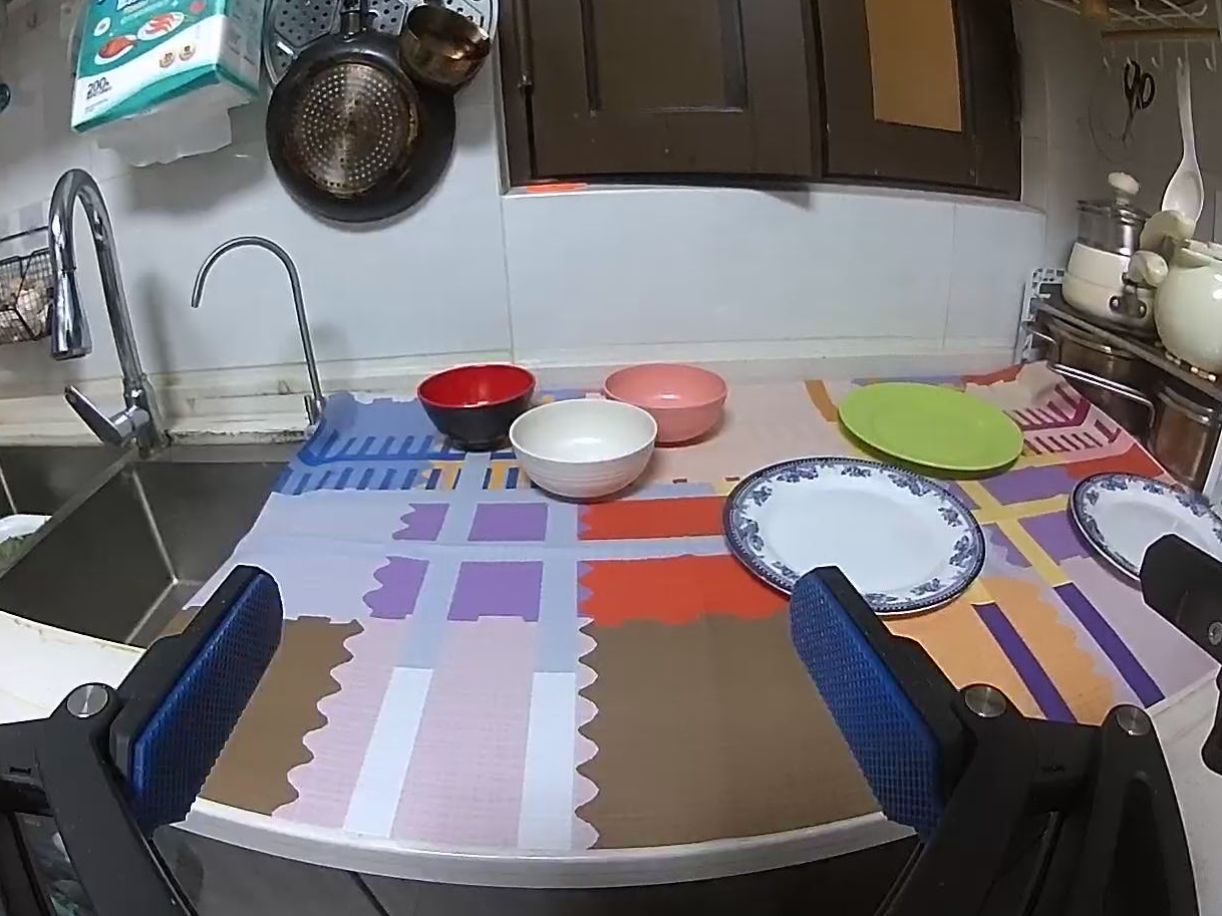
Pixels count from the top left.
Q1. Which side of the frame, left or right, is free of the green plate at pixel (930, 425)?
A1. left

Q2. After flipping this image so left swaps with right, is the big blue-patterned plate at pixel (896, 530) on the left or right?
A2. left

